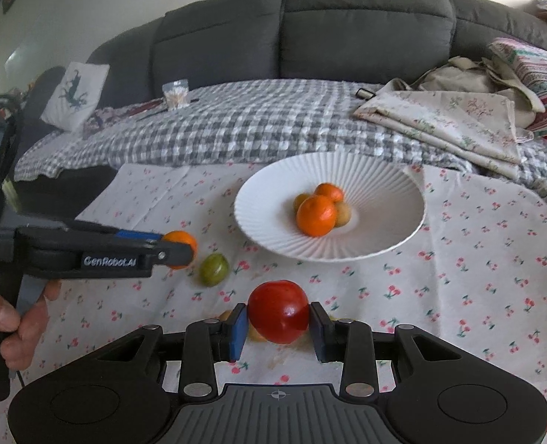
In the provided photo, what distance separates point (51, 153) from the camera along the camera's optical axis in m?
0.79

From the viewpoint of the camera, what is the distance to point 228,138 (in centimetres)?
47.5

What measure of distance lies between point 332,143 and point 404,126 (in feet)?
0.42

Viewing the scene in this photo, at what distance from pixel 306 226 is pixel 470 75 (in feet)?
2.04

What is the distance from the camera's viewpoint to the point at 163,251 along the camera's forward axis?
0.17 m

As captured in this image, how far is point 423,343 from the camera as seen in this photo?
73 mm

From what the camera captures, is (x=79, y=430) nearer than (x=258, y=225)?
Yes

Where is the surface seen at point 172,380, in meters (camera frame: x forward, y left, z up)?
(0.174, 0.077, -0.118)

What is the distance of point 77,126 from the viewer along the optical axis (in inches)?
40.60

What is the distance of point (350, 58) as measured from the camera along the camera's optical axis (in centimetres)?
73.0

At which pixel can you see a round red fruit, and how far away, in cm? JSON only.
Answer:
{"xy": [277, 309], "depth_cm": 12.5}

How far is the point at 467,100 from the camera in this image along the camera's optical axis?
0.42m

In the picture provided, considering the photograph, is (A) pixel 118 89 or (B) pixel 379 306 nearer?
(B) pixel 379 306

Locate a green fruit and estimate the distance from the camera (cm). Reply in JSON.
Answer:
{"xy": [214, 269], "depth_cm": 26.1}

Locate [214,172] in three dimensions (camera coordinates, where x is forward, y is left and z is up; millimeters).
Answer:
(466, 102, 86)

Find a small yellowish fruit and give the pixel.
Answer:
(225,315)

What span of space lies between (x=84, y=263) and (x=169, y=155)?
1.448 feet

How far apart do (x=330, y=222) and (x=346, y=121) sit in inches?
9.89

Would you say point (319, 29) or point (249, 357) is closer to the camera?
point (249, 357)

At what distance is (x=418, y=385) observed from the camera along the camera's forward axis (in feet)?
0.17
